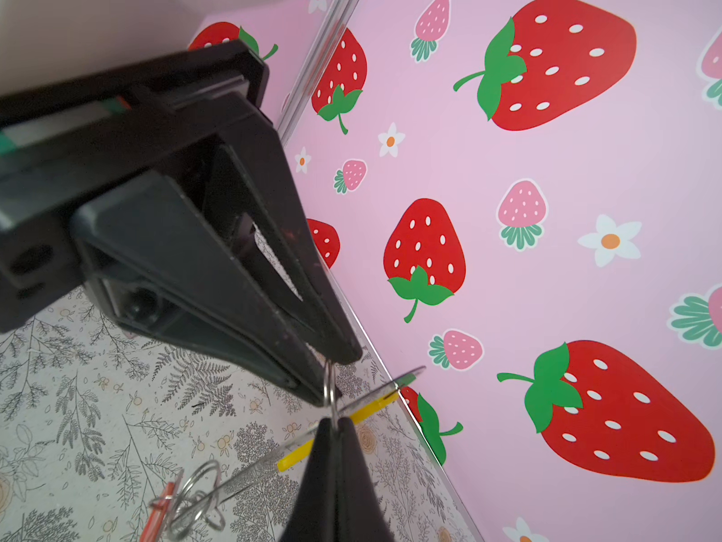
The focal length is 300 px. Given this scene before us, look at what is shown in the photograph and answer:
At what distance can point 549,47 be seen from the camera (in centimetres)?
45.4

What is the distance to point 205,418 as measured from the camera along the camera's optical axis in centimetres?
36.9

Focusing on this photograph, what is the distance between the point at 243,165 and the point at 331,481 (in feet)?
0.258

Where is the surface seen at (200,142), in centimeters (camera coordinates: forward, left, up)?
(7.8, 4.4, 3.2)

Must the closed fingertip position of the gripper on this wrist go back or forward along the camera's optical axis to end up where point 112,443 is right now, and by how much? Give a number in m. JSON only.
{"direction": "forward", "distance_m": 0.206}

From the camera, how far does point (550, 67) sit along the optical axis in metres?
0.455

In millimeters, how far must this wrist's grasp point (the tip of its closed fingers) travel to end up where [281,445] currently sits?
372

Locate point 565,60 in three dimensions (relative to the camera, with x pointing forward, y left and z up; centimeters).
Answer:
(44.5, -28.4, 27.6)

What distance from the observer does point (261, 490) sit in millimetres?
361

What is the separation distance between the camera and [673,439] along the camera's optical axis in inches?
16.01

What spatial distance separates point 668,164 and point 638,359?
0.746 feet

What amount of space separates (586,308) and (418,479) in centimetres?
35.6

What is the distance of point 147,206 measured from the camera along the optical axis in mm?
64

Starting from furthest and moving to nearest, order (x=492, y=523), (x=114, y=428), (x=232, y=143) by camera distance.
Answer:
(x=492, y=523) > (x=114, y=428) > (x=232, y=143)

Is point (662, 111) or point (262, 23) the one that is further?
point (262, 23)

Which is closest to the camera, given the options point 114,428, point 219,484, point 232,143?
point 232,143

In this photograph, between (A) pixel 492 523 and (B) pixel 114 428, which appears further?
(A) pixel 492 523

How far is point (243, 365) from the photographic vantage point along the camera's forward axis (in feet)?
0.327

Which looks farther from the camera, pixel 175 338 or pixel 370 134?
pixel 370 134

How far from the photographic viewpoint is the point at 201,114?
0.263ft

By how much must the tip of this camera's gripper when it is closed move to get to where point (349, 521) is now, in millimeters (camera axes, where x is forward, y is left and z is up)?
(-35, -7, 3)

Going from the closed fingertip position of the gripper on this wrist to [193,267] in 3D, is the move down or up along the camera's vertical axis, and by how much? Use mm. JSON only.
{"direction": "up", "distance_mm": 49}

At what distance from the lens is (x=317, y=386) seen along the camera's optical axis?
3.60 inches

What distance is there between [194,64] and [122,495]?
378mm

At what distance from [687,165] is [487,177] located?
0.219 metres

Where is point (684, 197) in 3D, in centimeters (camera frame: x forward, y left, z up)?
(38.8, -37.7, 8.2)
